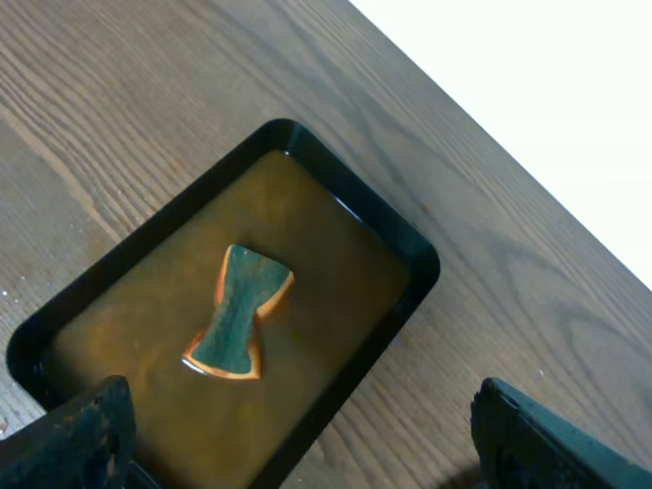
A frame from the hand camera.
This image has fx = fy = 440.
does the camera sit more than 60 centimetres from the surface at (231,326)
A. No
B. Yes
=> A
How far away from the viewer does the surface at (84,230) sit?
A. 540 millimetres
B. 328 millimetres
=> B
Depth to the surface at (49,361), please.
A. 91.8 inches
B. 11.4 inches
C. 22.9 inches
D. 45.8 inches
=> B
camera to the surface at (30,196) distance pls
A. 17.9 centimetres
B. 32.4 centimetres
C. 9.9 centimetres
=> B
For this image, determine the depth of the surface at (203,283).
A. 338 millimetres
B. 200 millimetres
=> A
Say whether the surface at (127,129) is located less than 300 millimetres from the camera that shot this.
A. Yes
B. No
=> B
